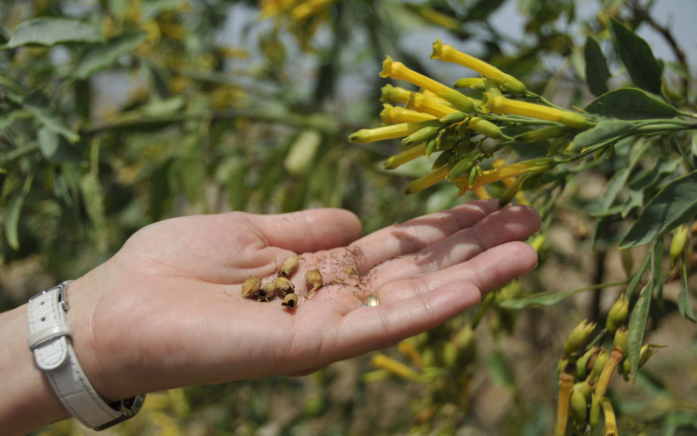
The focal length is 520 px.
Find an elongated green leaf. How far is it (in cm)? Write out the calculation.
Pixel: (551, 297)
Edges: (501, 307), (625, 282)
Size in pixels = √((625 − 501)² + (307 − 282)²) = 126 px
Physical size ≈ 5.1 cm
Depth = focal length × physical size ÷ size in pixels = 520 × 5.1 ÷ 126 = 21.0 cm
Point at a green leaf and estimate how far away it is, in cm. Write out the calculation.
Pixel: (638, 328)
Edges: (632, 376), (646, 284)
Size in pixels = √((646 − 632)² + (376 − 284)²) = 93 px
Physical size ≈ 3.3 cm
Depth = focal length × physical size ÷ size in pixels = 520 × 3.3 ÷ 93 = 18.5 cm
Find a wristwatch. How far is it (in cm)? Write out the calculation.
Pixel: (68, 364)
Edges: (31, 298), (107, 427)
Size in pixels = √((107 − 31)² + (427 − 298)²) = 150 px
Physical size ≈ 5.9 cm
Depth = focal length × physical size ÷ size in pixels = 520 × 5.9 ÷ 150 = 20.5 cm
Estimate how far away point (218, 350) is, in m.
0.192
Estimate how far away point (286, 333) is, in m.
0.194
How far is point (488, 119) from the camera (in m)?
0.173
